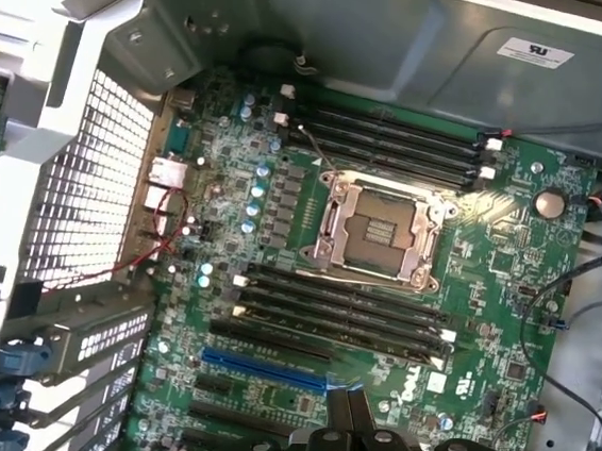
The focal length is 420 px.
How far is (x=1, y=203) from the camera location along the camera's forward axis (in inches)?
6.16

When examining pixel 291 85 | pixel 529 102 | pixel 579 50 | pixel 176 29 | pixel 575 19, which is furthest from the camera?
pixel 291 85

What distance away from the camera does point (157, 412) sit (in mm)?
301

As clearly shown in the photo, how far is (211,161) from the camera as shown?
12.11 inches

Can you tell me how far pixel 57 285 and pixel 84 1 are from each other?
132 millimetres

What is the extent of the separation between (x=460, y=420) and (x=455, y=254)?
0.392ft

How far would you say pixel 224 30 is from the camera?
0.256 meters

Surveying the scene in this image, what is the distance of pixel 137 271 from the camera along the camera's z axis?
0.964 ft

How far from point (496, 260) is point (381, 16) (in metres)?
0.188

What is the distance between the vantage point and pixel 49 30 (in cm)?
17.4

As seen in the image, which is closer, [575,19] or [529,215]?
[575,19]

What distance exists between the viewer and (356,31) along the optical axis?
0.728ft

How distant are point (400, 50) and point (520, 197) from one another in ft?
0.477

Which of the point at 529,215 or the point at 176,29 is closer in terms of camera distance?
the point at 176,29

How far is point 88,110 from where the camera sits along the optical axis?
7.95 inches

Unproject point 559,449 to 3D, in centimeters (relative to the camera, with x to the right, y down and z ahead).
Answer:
(19.4, 16.8, 30.2)

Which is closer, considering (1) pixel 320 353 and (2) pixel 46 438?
(2) pixel 46 438

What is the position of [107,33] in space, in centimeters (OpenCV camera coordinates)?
(-7.9, -7.9, 17.5)

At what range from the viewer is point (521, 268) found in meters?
0.296

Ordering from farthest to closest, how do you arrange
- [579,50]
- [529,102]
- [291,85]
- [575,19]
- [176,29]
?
[291,85]
[529,102]
[176,29]
[579,50]
[575,19]

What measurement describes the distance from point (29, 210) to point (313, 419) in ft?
0.757

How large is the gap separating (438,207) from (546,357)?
133 millimetres

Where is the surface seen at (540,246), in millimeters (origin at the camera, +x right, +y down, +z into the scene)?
(173, 15, 296)
